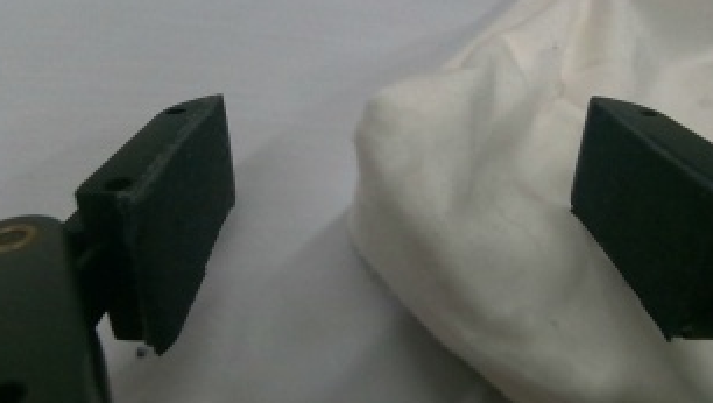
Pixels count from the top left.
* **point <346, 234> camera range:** 0.12 meters
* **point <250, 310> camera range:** 0.11 meters
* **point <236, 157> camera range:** 0.12 meters
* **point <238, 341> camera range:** 0.11 meters
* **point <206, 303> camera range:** 0.11 meters
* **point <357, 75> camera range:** 0.13 meters
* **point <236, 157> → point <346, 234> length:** 0.03 meters
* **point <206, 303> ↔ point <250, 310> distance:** 0.01 meters
